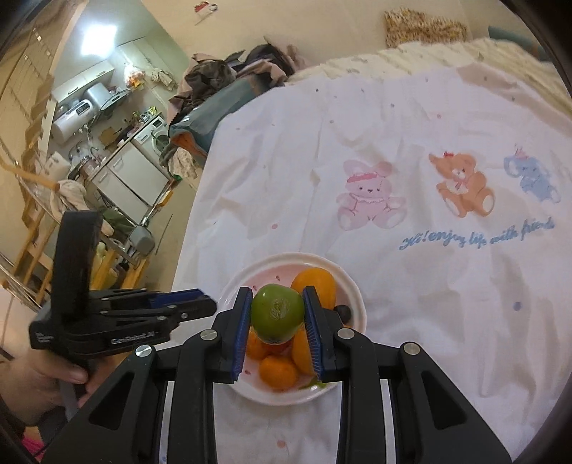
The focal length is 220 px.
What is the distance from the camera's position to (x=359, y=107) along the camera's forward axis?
1.512ft

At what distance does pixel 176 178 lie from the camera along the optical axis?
244.2 cm

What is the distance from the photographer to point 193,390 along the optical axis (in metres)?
0.05

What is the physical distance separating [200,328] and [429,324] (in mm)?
292

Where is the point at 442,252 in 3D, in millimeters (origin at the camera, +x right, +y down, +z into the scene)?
(188, 18, 199)

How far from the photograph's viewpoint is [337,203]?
0.34 meters

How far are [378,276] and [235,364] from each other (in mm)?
222

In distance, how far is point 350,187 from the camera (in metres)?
0.34

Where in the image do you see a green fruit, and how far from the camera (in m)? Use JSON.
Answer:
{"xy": [277, 312], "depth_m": 0.102}

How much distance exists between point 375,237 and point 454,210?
0.12 meters

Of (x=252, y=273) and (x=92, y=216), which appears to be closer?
(x=92, y=216)

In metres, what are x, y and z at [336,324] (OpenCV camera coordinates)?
(0.026, 0.038, 0.088)

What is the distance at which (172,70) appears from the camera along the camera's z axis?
2191 millimetres

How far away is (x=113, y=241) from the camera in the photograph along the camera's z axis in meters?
1.76

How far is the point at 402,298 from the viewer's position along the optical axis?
21.0 cm

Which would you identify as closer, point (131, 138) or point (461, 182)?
point (461, 182)

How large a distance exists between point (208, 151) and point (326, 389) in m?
0.54

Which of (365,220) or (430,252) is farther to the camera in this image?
(365,220)
